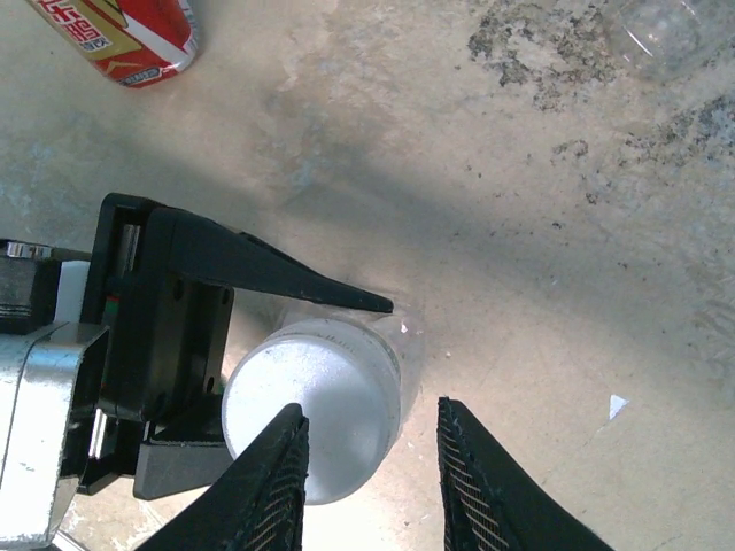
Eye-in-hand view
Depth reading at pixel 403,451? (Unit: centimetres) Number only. 25.7
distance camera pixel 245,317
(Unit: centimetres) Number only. 27.0
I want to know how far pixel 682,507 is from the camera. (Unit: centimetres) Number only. 24.4
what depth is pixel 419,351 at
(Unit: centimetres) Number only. 26.1
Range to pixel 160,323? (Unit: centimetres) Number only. 14.9
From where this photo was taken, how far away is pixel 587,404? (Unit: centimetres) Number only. 25.3
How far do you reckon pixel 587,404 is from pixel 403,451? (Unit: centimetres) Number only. 10.8
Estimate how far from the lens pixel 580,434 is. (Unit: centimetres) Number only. 25.2
